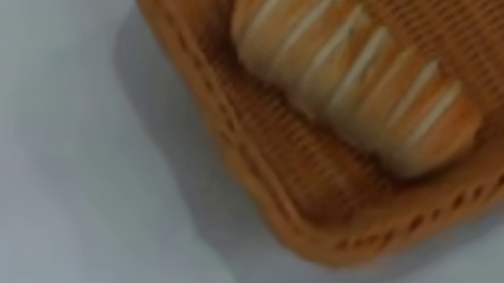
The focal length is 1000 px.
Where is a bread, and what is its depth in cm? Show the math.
Location: (310, 43)
Opposite edges: (316, 120), (385, 29)
Size in the image = √((385 − 316)² + (120 − 29)²) = 114 px
Actual size ≈ 5.6 cm
Distance = focal length × actual size / size in the image = 1000 × 5.6 / 114 = 49.1 cm
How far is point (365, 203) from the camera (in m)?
0.50
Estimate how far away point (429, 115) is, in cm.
46.7
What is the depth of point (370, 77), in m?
0.47
